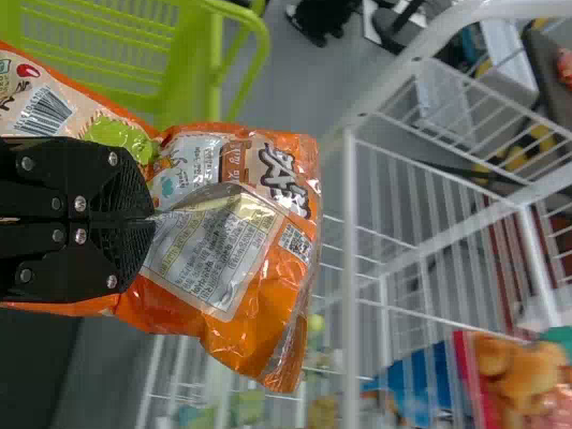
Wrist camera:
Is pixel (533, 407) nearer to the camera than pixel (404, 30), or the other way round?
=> pixel (533, 407)
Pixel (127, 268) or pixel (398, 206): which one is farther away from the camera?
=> pixel (398, 206)
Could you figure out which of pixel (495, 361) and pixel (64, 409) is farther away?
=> pixel (64, 409)
